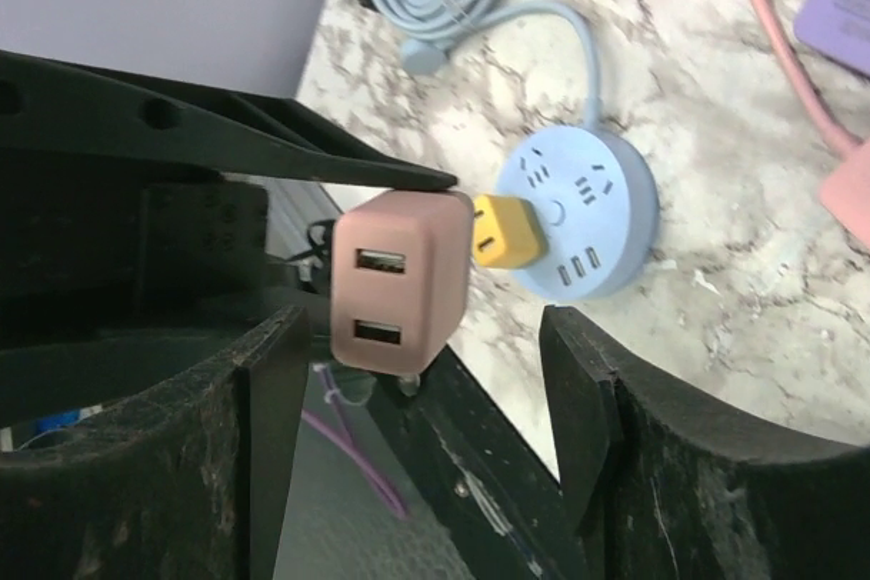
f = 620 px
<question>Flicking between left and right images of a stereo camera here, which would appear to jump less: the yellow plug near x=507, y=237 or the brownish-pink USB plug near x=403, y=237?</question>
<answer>The yellow plug</answer>
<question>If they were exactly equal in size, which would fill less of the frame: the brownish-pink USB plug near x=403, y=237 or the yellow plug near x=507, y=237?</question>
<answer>The yellow plug</answer>
